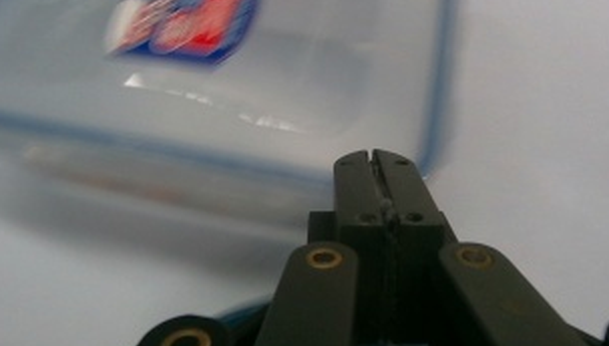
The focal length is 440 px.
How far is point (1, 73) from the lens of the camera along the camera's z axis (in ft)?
0.589

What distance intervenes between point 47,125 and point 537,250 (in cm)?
20.7

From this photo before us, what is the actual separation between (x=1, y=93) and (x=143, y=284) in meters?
0.095

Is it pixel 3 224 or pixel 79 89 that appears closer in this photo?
pixel 79 89

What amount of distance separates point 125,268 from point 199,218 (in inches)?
1.52

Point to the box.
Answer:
(179, 73)

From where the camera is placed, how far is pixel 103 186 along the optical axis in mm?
222

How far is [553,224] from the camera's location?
0.631 feet

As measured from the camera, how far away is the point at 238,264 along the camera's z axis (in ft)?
0.650

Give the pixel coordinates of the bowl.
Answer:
[244,310]

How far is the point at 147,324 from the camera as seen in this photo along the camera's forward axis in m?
0.190

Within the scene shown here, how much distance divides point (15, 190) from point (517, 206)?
0.800 ft

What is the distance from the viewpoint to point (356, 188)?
3.68 inches

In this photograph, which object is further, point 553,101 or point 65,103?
point 553,101

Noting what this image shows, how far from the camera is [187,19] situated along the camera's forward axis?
18.7cm

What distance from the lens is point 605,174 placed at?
201mm

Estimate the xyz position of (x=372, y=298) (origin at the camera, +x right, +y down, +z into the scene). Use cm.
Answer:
(1.3, 2.3, 7.9)

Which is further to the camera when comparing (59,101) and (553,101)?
(553,101)

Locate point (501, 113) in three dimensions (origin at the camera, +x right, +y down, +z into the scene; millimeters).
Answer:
(103, -31, 220)
